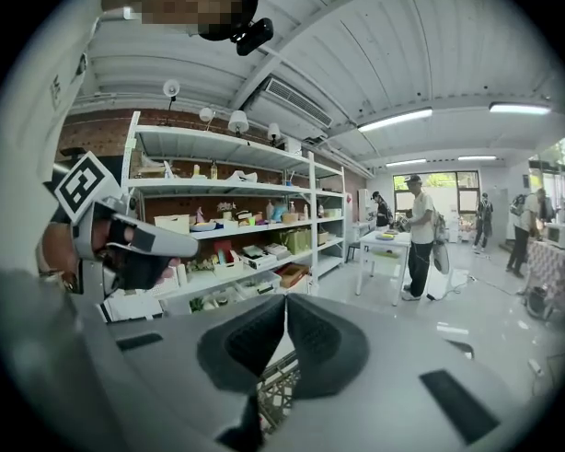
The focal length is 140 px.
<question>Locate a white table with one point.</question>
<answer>column 390, row 238</answer>
